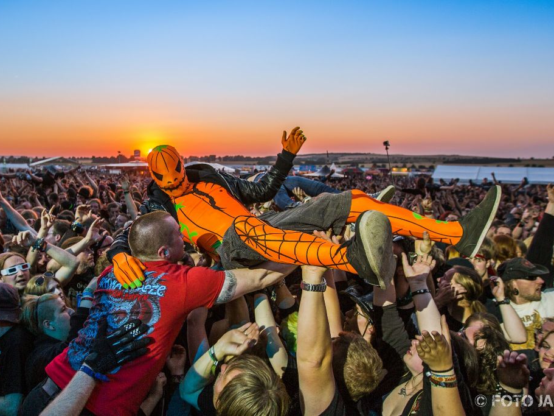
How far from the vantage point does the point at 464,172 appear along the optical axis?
33.1 meters

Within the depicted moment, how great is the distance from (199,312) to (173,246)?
0.57 metres

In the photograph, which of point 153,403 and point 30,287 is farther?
point 30,287

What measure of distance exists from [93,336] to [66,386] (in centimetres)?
29

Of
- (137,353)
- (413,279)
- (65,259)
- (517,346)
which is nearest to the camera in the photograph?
(137,353)

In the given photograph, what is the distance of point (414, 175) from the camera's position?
4061cm

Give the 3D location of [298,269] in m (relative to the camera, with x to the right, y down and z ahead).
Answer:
(0.26, 0.73, 4.07)

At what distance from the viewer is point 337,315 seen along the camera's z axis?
2628 millimetres

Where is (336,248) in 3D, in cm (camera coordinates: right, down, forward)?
(40, 27, 229)

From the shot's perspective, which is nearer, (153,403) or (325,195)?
(153,403)

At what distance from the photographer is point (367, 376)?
2.14 meters

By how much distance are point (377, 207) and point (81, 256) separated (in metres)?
3.46

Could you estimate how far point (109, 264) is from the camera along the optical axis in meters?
4.04

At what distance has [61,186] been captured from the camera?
1382cm

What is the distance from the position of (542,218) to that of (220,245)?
4300 mm

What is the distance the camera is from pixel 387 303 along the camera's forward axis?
9.22 ft

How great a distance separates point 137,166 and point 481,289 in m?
48.5

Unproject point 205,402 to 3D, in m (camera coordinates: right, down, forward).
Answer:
(-0.44, 1.21, 2.14)

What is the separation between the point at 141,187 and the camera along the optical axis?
1941cm

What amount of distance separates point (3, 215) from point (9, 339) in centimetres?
578

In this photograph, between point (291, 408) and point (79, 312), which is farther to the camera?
point (79, 312)

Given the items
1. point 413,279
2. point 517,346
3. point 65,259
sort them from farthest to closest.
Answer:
point 65,259 > point 517,346 > point 413,279

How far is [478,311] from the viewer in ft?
10.3
